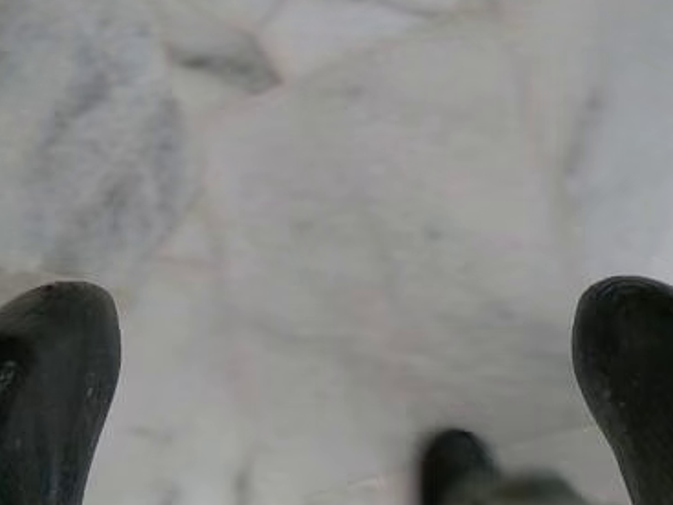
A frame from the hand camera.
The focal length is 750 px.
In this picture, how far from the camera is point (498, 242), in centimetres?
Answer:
68.8 cm.
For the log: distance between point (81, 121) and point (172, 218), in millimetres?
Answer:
142 mm.
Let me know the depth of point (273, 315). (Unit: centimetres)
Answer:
68.9 cm.
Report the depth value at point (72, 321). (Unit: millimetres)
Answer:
80 mm.
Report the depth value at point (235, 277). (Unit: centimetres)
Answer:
69.7 cm.
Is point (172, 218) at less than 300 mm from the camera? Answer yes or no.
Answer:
No.
